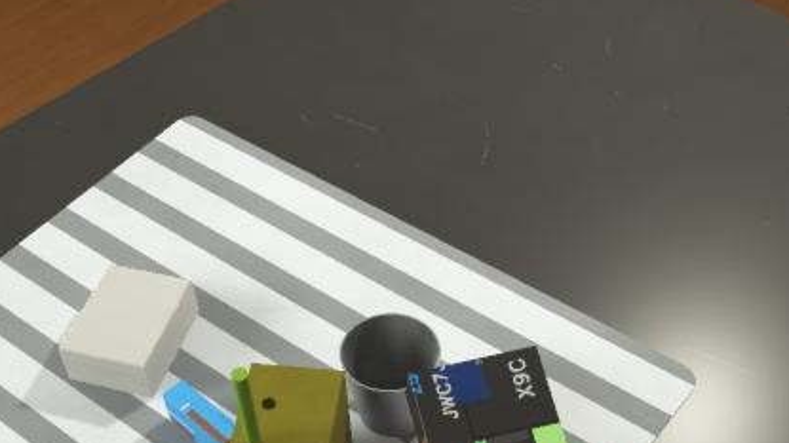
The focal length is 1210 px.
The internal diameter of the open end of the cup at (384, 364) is 53 mm.
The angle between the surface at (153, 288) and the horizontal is 0°.
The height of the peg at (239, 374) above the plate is 55 mm.
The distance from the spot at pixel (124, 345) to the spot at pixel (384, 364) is 153 mm.
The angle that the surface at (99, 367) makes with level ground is 89°.
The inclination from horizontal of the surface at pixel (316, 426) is 0°.
